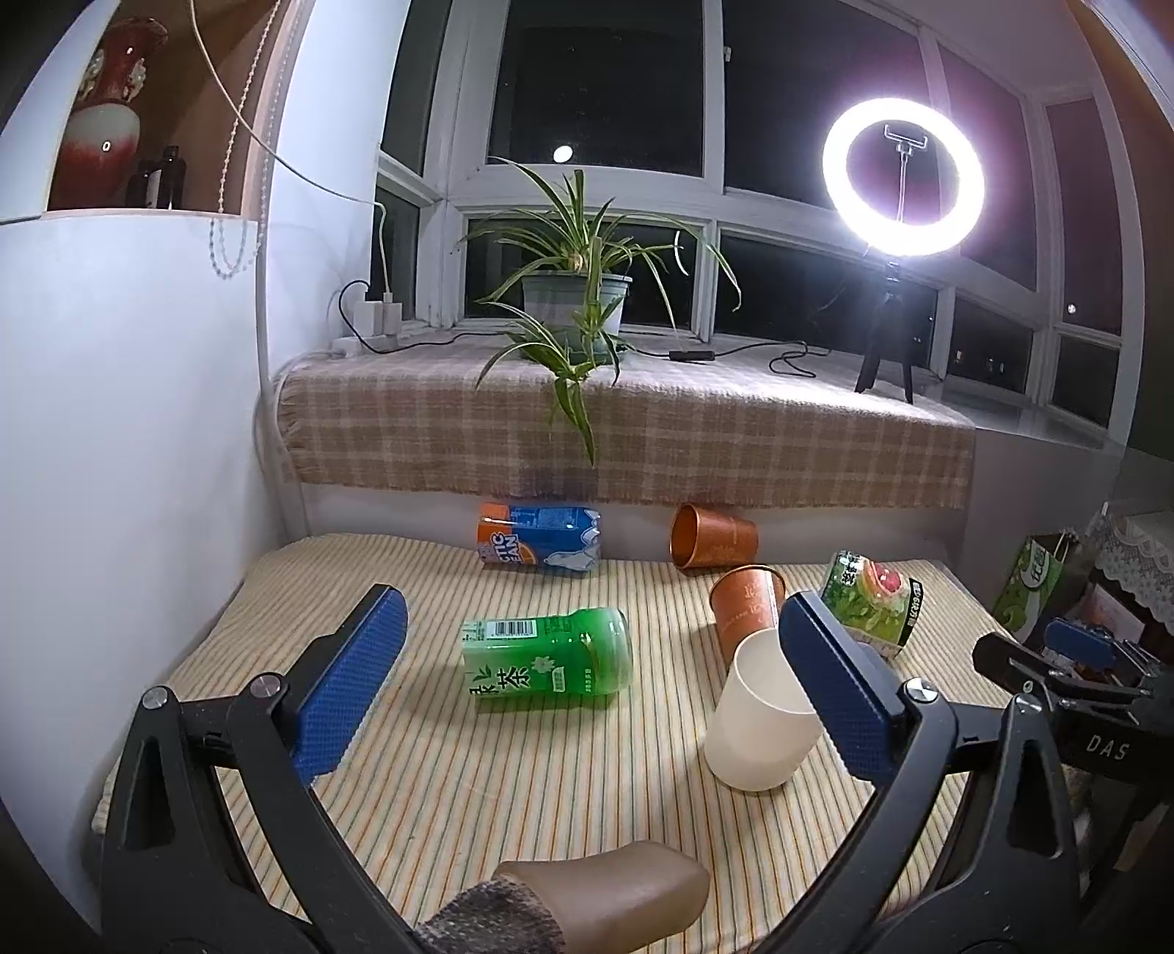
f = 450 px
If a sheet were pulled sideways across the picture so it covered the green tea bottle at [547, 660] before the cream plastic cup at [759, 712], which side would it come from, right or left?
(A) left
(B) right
(A) left
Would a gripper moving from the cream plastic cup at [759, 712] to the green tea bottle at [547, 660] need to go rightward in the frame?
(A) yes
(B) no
(B) no
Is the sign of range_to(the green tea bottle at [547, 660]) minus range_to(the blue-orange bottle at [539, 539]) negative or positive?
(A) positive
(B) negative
(B) negative
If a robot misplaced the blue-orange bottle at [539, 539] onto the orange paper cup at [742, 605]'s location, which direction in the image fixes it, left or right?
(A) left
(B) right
(A) left
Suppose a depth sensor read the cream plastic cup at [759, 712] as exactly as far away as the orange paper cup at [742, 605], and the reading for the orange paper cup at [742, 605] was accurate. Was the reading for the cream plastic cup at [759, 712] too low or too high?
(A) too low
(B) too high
(B) too high
